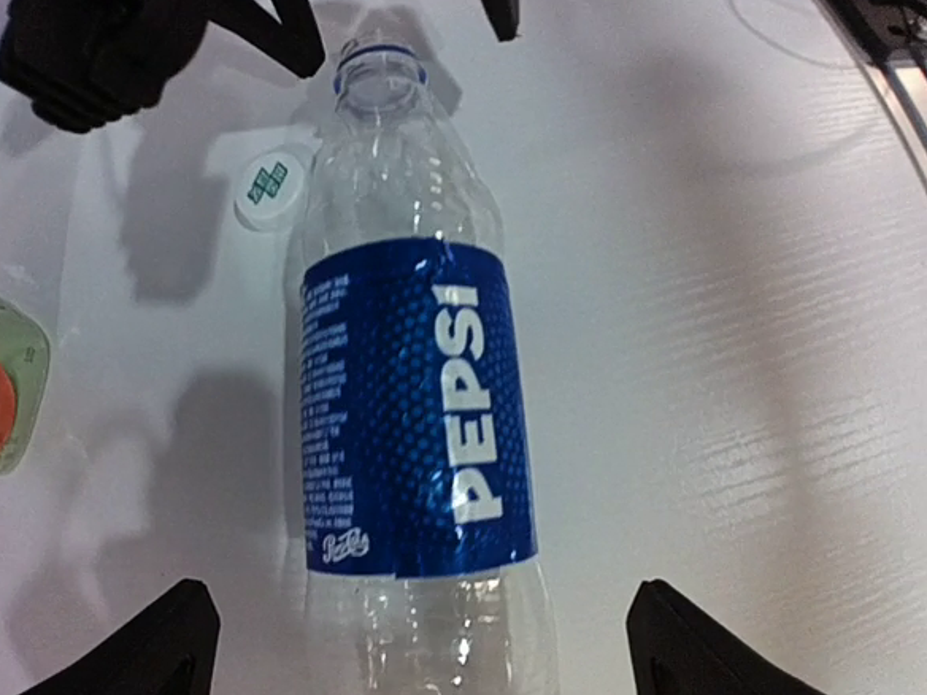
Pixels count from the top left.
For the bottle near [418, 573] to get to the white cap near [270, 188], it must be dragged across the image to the left.
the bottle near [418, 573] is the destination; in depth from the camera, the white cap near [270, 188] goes closer
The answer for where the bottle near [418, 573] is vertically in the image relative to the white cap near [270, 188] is down.
